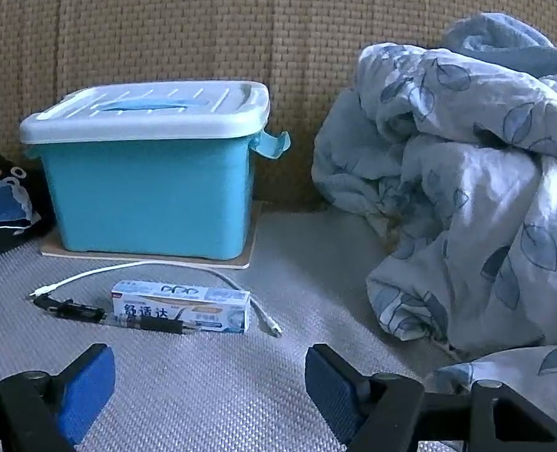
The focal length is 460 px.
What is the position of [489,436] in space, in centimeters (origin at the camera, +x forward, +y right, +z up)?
(6.7, 3.7, -3.4)

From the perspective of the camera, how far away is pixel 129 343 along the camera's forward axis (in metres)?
0.37

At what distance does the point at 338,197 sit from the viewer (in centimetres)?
58.7

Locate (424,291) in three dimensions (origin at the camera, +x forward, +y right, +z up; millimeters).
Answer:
(393, 129, -56)

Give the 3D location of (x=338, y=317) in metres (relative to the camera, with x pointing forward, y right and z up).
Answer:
(0.420, 0.056, -0.083)

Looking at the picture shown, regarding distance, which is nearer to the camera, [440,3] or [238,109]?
[238,109]

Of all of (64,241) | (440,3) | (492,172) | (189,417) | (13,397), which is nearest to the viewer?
(13,397)

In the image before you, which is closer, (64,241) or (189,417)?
(189,417)

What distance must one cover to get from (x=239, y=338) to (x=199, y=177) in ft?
0.56

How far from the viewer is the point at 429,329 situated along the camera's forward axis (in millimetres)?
387

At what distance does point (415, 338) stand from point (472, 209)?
0.12 m

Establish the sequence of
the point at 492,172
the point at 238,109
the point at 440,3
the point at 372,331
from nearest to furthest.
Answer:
the point at 492,172 → the point at 372,331 → the point at 238,109 → the point at 440,3

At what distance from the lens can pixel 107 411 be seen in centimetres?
29.5

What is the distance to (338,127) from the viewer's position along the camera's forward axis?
0.58 meters

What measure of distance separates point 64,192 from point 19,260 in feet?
0.37

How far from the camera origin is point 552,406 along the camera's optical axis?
23.2 cm

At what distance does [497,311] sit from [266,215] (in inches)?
14.73

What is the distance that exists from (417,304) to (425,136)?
0.16 metres

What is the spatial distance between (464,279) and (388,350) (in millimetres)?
87

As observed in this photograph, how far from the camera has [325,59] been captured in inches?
26.68

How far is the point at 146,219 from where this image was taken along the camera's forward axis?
0.49m

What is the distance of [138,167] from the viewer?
458 millimetres

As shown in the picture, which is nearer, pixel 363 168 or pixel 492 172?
pixel 492 172
